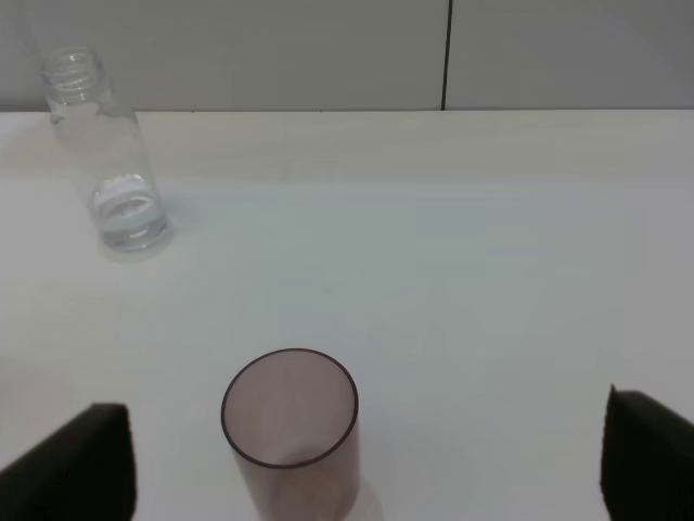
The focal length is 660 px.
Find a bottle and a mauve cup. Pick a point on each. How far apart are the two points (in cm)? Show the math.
Bottle: pixel (103, 152), depth ≈ 49.9 cm
Mauve cup: pixel (291, 435), depth ≈ 40.0 cm
Difference across the image ≈ 23.9 cm
Depth difference = 49.9 - 40.0 = 9.9 cm
Straight-line distance = √(difference across the image² + depth difference²) = √(23.9² + 9.9²) = 25.9 cm
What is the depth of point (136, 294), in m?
0.52
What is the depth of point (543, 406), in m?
0.44
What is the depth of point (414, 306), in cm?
50.2
